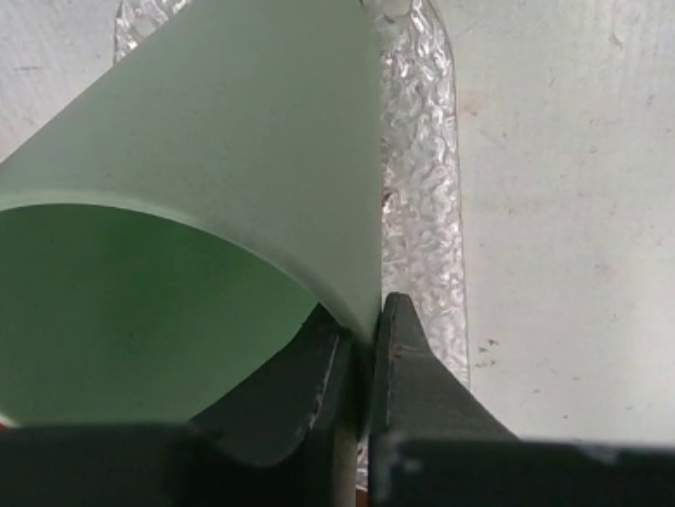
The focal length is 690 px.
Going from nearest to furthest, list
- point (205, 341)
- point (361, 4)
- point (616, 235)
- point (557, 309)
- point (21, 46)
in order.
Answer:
point (205, 341), point (361, 4), point (21, 46), point (616, 235), point (557, 309)

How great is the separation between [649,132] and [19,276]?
0.20 m

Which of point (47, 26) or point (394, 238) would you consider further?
point (394, 238)

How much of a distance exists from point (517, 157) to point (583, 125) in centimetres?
2.6

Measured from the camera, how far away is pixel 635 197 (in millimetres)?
257

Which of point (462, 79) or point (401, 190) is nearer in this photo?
point (462, 79)

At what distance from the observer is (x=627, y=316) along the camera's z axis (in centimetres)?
30.3

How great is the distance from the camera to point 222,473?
42 mm

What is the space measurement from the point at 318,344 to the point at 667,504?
3.16 inches

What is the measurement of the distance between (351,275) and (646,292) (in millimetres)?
217

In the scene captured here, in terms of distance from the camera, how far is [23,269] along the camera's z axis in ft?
0.48

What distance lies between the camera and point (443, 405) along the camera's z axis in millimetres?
84

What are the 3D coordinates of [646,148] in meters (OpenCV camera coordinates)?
(0.114, -0.039, 0.241)

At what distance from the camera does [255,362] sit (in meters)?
0.17

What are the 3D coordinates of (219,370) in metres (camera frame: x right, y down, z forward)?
(-0.029, 0.029, 0.174)

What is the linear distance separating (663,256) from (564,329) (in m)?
0.06

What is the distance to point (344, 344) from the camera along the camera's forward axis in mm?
109

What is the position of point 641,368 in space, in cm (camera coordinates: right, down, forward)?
(15.0, 5.7, 32.8)

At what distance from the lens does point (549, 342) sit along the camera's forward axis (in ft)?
1.05

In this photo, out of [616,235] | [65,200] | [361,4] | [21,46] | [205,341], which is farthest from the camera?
[616,235]

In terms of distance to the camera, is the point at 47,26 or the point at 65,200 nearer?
the point at 65,200

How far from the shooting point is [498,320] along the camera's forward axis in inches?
12.37

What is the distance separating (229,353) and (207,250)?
0.104ft
